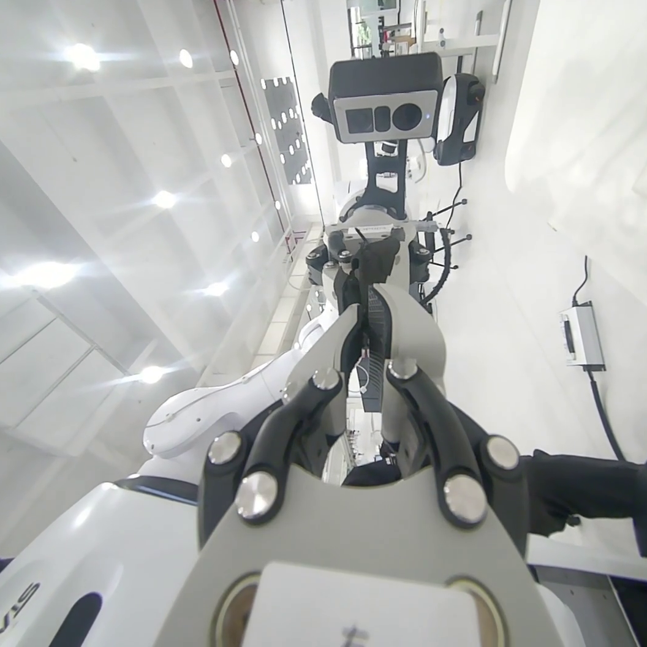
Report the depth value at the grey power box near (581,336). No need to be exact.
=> From where the picture was taken, the grey power box near (581,336) is about 109 cm away.
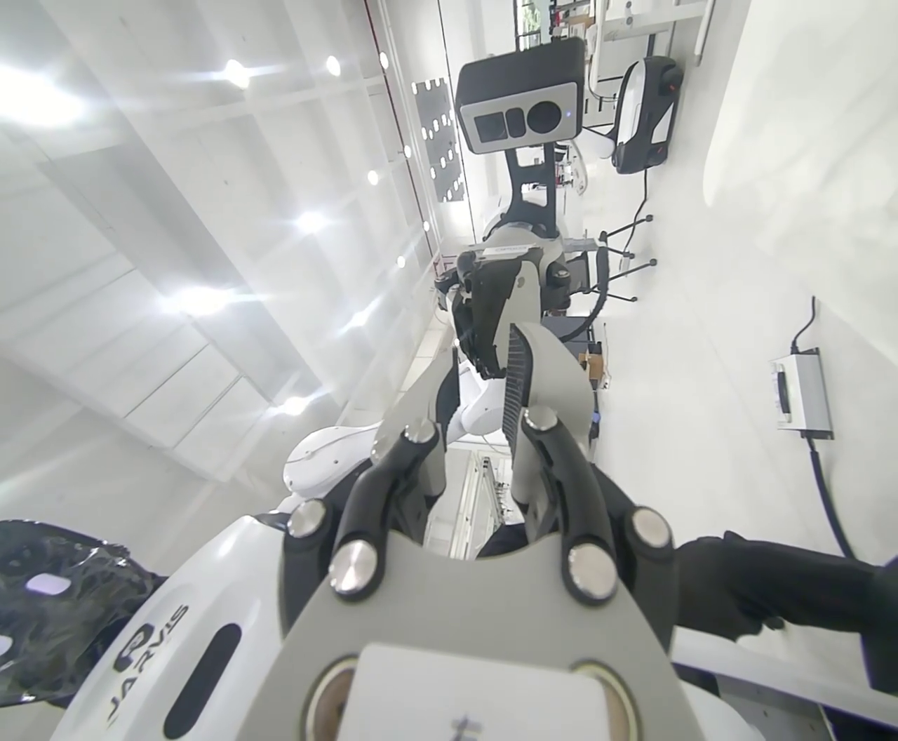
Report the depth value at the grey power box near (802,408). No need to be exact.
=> From where the picture was taken, the grey power box near (802,408) is about 96 cm away.
